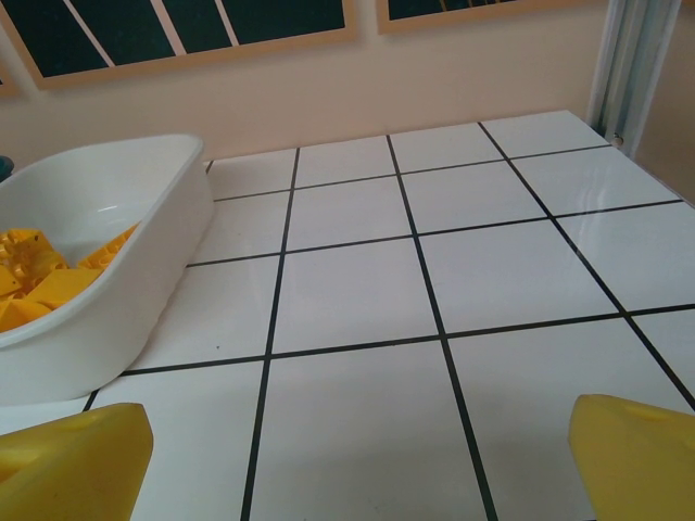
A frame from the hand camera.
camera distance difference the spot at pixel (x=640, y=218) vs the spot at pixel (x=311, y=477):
4.3 inches
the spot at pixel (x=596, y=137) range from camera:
15.8 inches
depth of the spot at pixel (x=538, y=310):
9.6 inches
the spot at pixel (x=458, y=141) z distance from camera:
17.1 inches
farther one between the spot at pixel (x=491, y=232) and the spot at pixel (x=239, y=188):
the spot at pixel (x=239, y=188)
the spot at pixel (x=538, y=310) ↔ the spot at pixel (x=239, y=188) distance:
11.6 inches
